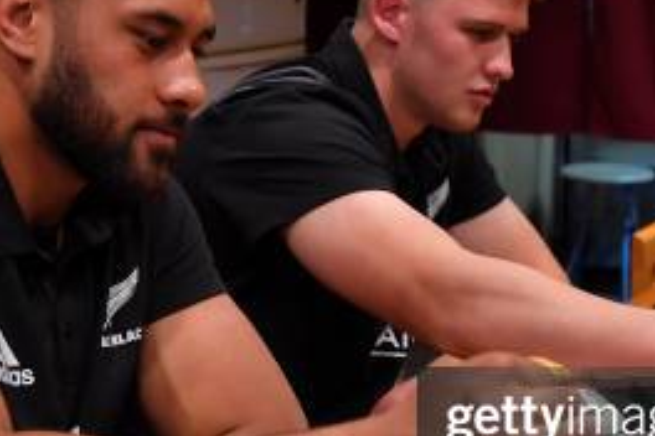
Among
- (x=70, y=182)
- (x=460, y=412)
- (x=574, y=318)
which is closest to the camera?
(x=460, y=412)

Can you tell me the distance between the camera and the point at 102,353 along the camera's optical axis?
183 cm

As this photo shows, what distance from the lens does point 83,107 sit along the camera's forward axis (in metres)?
1.70

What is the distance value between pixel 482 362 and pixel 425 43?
4.82ft

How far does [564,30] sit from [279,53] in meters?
1.26

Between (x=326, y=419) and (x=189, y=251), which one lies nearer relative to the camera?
(x=189, y=251)

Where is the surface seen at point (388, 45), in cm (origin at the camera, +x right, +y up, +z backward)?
(10, 28, -266)

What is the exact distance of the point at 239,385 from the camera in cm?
196

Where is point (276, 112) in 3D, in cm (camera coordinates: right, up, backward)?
(-8, 16, -248)

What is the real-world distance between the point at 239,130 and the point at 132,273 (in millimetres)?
651

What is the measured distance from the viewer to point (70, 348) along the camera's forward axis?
179 cm

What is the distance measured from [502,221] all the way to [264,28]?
2.66 meters

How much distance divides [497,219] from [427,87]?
0.42m

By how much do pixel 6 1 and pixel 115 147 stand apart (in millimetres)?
196

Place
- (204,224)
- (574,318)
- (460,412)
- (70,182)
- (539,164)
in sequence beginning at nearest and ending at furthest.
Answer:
(460,412) → (70,182) → (574,318) → (204,224) → (539,164)

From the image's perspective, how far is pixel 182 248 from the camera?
1975 mm

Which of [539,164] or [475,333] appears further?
[539,164]

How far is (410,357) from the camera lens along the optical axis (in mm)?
2716

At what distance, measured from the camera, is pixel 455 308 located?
2253 millimetres

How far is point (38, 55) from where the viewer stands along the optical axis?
171 centimetres

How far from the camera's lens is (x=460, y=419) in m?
1.21

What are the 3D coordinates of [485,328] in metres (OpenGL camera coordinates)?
(0.22, -0.15, -2.21)

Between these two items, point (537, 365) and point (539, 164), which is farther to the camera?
point (539, 164)
